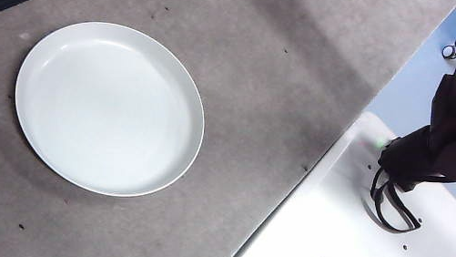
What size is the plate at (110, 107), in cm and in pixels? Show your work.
Physical size ≈ 18.9 cm
Edges: (16, 78), (202, 140)
Size in pixels = √((202 − 16)² + (140 − 78)²) = 196 px
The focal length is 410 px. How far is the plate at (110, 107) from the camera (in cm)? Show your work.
Distance from the camera = focal length × physical size / size in pixels = 410 × 18.9 / 196 = 39.5 cm
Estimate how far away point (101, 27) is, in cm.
43.0
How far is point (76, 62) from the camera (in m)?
0.42
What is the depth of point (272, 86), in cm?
51.5
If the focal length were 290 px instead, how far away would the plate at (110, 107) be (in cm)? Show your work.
Distance from the camera = focal length × physical size / size in pixels = 290 × 18.9 / 196 = 28.0 cm
